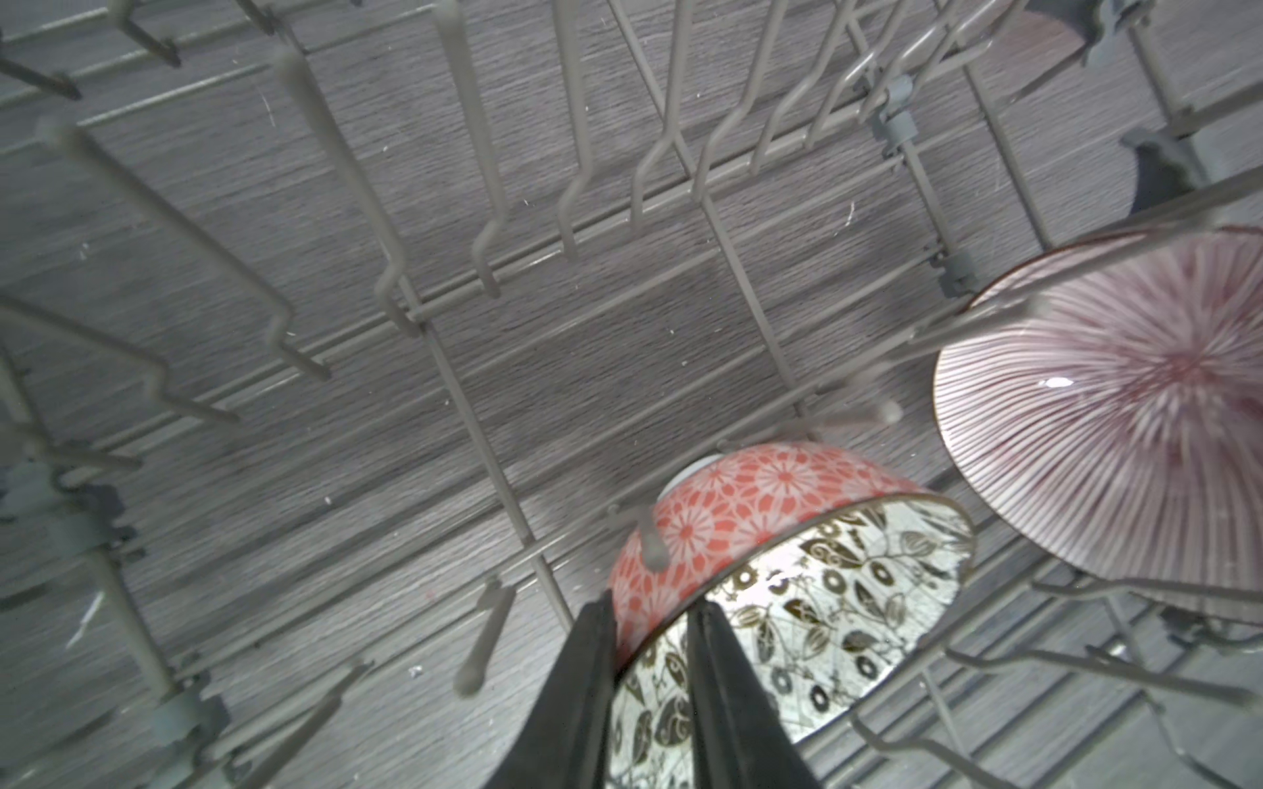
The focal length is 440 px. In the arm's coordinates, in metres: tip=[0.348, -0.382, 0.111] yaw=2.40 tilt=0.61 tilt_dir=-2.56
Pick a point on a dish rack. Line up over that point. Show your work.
Dish rack: pixel (212, 735)
Spot straight below the gripper: (644, 629)
Error right in the image ≈ -0.129 m
Error up in the image ≈ -0.052 m
Image right, in the arm's axes = (cos(yaw), sin(yaw)) = (cos(2.40), sin(2.40)) = (-0.737, 0.675)
Image up, in the arm's axes = (-sin(yaw), cos(yaw)) = (-0.675, -0.737)
Move = error right × image right + error up × image up = -0.129 × (-0.737, 0.675) + (-0.052) × (-0.675, -0.737) = (0.130, -0.049) m
Target = tip + move = (0.348, -0.382) + (0.130, -0.049) = (0.478, -0.431) m
Length of the move = √(0.130² + (-0.049)²) = 0.139 m
Lined up already (within 0.02 m)? 0.139 ≥ 0.02, so no
